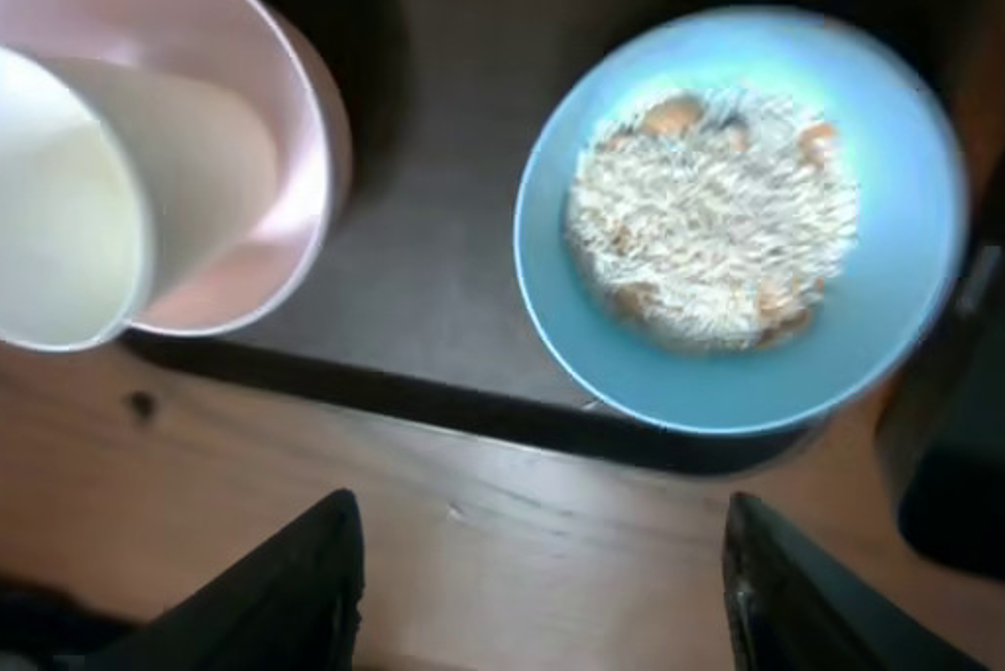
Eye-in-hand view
**Question:** To stack the white cup seen at [65, 237] on top of the rice seen at [712, 201], which way across the picture must the white cup seen at [65, 237] be moved, right or left?
**Answer:** right

**Question:** The white cup seen at [65, 237] would vanish from the frame earliest under a pan in which direction, right or left?
**Answer:** right

**Question:** Would the light blue bowl seen at [779, 50] survive a crop that discards the left half of the image?
**Answer:** yes

**Question:** Suppose the image is mirrored across its horizontal midline. Is the rice seen at [712, 201] then left or right of centre?
**Answer:** right

